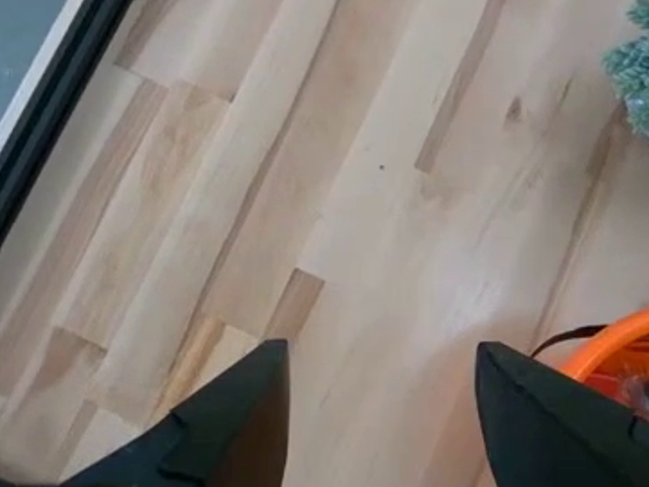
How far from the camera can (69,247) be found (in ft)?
1.280

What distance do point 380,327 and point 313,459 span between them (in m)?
0.095

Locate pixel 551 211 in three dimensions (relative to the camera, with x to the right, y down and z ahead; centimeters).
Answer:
(15.4, -2.2, 39.5)

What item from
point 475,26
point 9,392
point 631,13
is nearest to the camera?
point 631,13

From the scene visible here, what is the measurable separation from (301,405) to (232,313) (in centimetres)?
7.5

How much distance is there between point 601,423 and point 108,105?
399mm

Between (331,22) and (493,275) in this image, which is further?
(331,22)

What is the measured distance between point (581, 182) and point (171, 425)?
1.267 feet

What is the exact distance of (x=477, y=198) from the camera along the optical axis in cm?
39.6

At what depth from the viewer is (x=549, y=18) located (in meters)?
0.416

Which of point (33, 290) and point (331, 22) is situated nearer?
point (33, 290)

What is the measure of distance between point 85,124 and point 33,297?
12.2 centimetres

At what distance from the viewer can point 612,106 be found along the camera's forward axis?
1.333ft

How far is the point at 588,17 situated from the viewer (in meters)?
0.416

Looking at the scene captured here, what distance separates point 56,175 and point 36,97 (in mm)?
52

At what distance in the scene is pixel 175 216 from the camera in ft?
1.292

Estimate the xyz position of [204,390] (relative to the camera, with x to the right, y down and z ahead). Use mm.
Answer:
(-17, 21, 82)

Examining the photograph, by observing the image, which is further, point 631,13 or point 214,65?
point 214,65

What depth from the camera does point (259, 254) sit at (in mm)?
390

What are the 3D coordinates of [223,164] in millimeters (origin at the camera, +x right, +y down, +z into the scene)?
(-68, -53, 399)

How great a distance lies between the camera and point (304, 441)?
372 mm

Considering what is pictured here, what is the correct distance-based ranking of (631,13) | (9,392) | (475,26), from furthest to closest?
(475,26)
(9,392)
(631,13)

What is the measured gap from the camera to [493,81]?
1.341 feet
